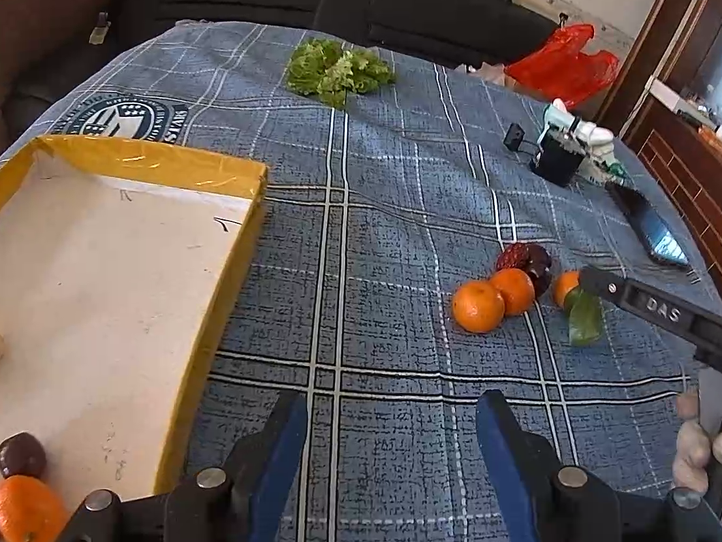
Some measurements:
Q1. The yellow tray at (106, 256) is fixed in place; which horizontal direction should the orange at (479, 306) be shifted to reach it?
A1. left

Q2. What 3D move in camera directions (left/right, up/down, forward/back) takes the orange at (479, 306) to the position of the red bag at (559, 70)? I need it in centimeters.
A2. right: 45.5 cm, then up: 69.3 cm, then forward: 76.2 cm

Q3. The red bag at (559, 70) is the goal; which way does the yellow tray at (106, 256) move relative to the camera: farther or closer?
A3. farther

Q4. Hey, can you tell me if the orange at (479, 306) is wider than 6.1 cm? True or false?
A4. false

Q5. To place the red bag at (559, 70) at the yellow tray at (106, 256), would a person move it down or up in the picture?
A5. down

